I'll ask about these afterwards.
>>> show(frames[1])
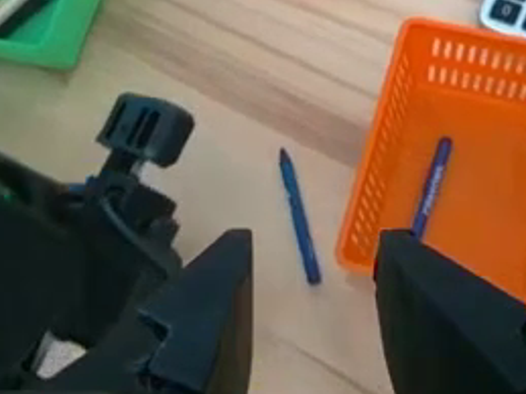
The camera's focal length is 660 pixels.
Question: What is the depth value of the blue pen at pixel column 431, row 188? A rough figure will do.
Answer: 16 inches

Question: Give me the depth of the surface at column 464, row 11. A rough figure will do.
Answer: 17 inches

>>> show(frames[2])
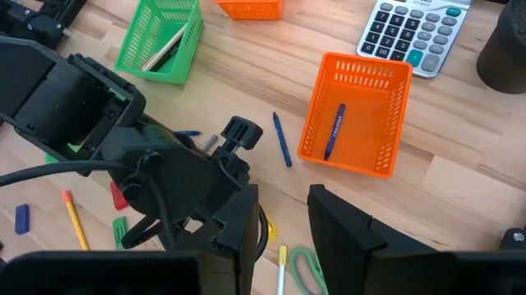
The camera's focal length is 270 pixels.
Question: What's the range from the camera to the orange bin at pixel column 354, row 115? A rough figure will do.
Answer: 15 inches

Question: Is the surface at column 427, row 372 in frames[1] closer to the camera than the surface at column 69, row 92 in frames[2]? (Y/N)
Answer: Y

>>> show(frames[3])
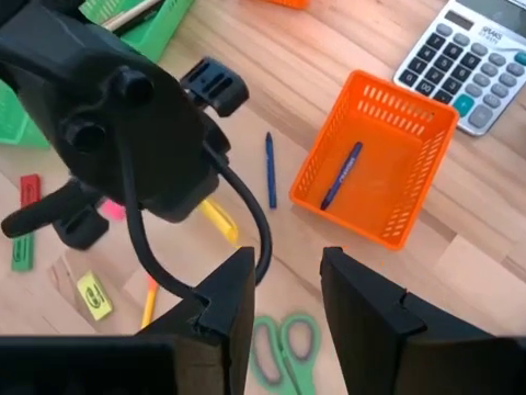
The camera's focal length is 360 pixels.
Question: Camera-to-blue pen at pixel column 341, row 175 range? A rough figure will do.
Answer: 15 inches

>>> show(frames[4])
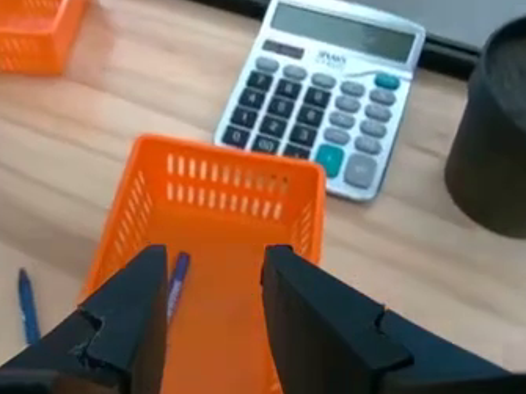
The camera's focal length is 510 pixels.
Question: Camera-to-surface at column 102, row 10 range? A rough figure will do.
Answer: 17 inches

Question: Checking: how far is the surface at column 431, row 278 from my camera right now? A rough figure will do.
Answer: 13 inches

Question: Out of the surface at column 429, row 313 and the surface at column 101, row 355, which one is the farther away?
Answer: The surface at column 429, row 313

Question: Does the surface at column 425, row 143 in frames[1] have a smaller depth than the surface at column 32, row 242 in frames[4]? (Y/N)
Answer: N

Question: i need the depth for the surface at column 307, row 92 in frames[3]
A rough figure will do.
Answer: 17 inches

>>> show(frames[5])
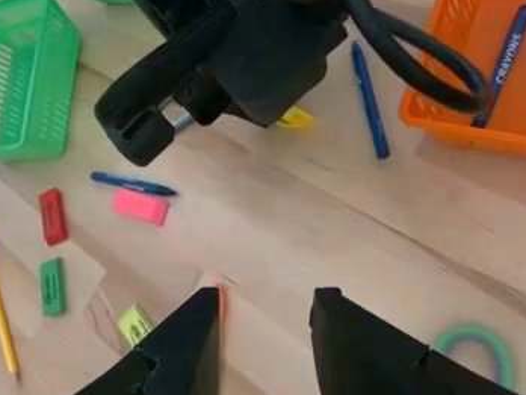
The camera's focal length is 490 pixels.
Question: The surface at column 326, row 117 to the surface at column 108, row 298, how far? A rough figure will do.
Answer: 9 inches

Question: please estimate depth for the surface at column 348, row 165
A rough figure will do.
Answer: 13 inches

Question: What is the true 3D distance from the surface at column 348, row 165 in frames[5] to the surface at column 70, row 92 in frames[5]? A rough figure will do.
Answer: 11 inches

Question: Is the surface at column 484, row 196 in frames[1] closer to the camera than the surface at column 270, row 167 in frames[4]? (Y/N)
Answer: N

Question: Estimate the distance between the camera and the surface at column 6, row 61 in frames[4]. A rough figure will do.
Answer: 15 inches

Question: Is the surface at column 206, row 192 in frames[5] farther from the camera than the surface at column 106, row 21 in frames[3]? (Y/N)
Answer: N

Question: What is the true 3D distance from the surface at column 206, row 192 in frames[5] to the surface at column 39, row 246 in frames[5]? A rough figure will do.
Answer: 7 inches

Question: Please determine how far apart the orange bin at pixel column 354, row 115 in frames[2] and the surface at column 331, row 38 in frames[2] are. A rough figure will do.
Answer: 5 inches

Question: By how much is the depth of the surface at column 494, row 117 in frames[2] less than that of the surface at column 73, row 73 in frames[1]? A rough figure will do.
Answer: 5 inches

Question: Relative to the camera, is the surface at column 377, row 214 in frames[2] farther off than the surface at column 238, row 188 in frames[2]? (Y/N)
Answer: Y

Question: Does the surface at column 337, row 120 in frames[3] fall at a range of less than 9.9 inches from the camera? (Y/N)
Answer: N

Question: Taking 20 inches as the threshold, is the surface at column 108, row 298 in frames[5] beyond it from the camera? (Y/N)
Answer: N

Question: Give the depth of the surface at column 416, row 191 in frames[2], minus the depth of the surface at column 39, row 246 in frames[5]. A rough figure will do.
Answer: -3 inches

